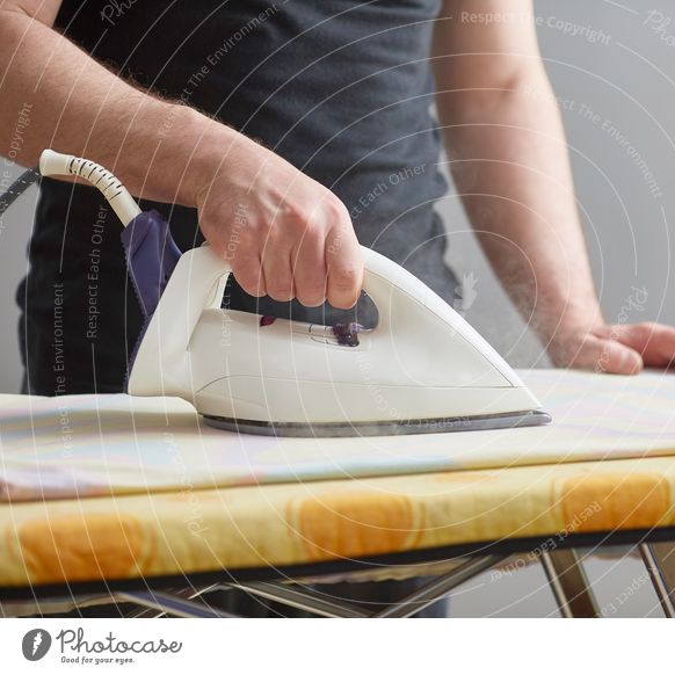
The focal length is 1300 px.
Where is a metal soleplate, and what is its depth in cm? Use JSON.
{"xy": [383, 428], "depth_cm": 82.7}
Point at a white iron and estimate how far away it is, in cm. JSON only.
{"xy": [312, 360], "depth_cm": 83.2}
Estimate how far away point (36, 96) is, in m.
0.83
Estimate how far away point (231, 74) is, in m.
1.05
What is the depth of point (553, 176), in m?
1.21
